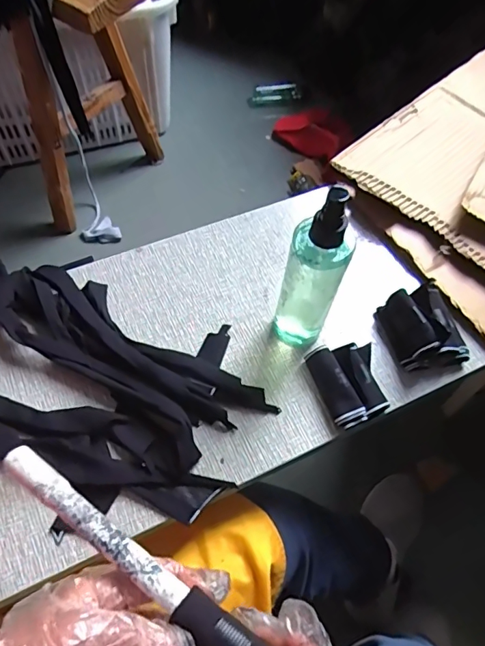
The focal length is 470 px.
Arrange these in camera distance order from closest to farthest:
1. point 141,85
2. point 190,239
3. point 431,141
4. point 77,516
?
point 77,516, point 190,239, point 431,141, point 141,85

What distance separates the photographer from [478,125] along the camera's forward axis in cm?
64.4

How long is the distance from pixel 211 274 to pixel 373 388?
20.8 centimetres

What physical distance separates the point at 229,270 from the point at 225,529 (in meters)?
0.261

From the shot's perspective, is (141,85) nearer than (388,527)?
No

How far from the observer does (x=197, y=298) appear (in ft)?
1.644

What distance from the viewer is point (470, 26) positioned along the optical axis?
1.060 m

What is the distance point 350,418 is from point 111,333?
0.238 m

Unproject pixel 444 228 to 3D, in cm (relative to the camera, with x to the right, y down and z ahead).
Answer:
(23.2, -10.9, 54.4)

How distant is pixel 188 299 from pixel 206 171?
3.071 feet

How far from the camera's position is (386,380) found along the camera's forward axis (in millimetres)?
463

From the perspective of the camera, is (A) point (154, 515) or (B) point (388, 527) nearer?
(A) point (154, 515)

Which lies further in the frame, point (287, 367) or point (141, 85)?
point (141, 85)

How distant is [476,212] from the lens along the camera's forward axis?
0.536 m

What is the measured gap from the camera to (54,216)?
1.140 m

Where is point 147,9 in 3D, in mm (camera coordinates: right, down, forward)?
(-205, -675, 1021)

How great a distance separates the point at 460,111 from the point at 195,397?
555 millimetres

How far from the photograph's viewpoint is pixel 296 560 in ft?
1.529

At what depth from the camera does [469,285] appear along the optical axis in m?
0.519

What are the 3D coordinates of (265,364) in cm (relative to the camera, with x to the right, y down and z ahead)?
(2.3, 4.1, 46.8)

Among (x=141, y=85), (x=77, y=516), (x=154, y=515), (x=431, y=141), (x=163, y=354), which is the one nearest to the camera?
(x=77, y=516)

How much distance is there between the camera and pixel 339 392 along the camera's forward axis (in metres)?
0.437

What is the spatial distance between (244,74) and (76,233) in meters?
0.746
